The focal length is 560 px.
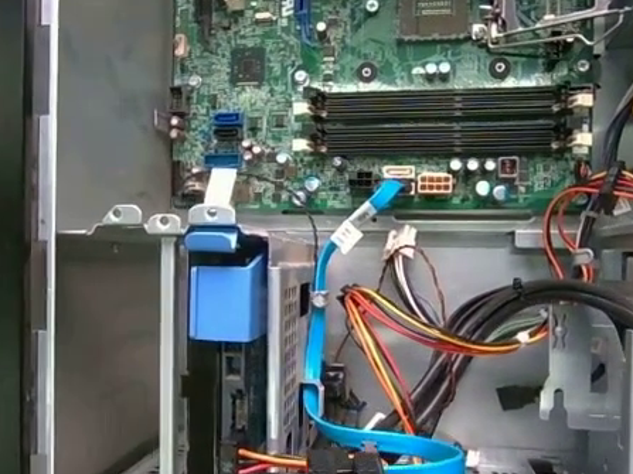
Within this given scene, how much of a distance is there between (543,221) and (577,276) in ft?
0.135

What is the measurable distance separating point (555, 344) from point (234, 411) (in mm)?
165

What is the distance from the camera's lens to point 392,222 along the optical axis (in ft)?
1.111

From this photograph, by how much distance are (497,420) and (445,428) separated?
3.1 cm

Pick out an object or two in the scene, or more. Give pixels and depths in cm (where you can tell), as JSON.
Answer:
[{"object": "light-blue flat cable", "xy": [315, 326]}, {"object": "disk", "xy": [221, 403], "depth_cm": 20.0}]

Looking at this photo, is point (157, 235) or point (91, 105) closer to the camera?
point (157, 235)

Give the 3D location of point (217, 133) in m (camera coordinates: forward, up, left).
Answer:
(0.342, 0.062, 0.060)

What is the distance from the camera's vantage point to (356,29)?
33.9 centimetres

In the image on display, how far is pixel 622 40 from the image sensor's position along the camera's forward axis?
0.314 metres

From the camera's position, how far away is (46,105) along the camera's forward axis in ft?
0.655

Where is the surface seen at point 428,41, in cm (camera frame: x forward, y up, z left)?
(33.1, 11.4, -6.5)

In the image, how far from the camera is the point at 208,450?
20.0 cm

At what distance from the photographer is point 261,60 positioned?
0.347 metres

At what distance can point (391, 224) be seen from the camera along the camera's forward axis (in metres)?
0.339

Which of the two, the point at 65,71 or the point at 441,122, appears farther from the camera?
the point at 441,122

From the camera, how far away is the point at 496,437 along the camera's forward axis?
0.332m

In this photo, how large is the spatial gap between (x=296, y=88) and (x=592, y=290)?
20.0 centimetres
